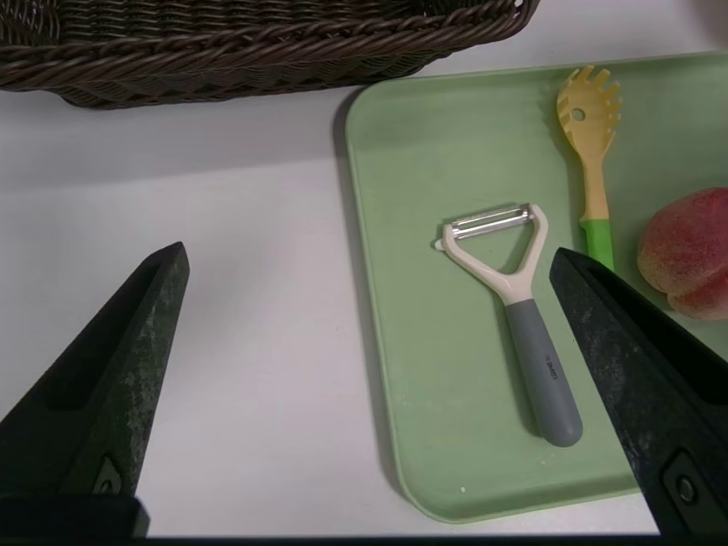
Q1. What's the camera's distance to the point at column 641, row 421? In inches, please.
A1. 3.6 inches.

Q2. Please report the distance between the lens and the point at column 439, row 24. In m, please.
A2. 0.234 meters.

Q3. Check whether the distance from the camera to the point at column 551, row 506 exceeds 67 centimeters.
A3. Nope.

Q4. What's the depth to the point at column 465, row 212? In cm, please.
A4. 31.5 centimeters.

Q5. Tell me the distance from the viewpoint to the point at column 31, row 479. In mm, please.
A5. 60 millimeters.

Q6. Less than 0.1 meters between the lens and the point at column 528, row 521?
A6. Nope.

